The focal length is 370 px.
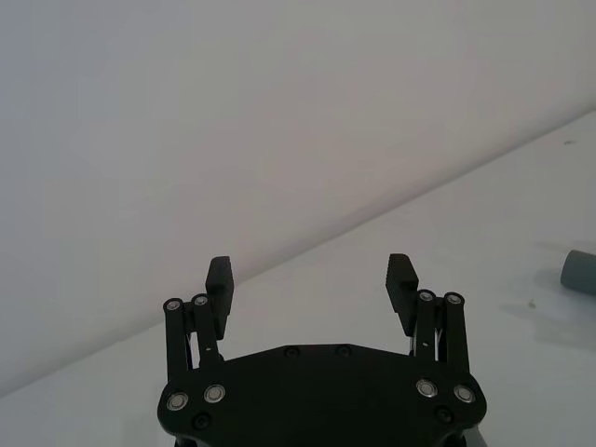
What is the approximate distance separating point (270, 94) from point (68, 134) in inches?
7.15

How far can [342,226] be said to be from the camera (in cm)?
46.0

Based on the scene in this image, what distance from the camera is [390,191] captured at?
0.47 m

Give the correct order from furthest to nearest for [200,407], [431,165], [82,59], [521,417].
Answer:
[431,165]
[82,59]
[521,417]
[200,407]

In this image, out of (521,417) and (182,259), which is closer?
(521,417)

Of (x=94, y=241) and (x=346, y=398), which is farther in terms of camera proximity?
(x=94, y=241)

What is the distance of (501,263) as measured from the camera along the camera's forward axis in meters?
0.32

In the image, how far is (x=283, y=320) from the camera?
332mm

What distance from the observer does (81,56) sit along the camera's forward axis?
0.940ft

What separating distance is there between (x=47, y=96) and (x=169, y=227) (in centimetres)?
14.8

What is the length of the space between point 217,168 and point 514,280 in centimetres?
28.4

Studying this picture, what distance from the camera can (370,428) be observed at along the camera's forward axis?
85 mm

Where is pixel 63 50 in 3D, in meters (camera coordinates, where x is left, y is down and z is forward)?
(0.182, -0.129, 0.281)

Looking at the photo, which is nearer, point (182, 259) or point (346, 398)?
point (346, 398)

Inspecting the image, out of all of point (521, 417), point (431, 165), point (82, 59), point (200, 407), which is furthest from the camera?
point (431, 165)

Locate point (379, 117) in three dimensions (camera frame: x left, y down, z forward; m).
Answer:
(-0.093, -0.117, 0.429)

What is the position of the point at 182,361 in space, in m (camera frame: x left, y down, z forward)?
(0.038, 0.047, 0.118)

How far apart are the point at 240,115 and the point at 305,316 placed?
0.20m

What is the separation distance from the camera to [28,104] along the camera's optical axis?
0.28m

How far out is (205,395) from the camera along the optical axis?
0.310 feet

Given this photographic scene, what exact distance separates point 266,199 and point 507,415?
0.28 m

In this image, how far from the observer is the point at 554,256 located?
1.003 feet

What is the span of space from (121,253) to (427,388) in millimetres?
330
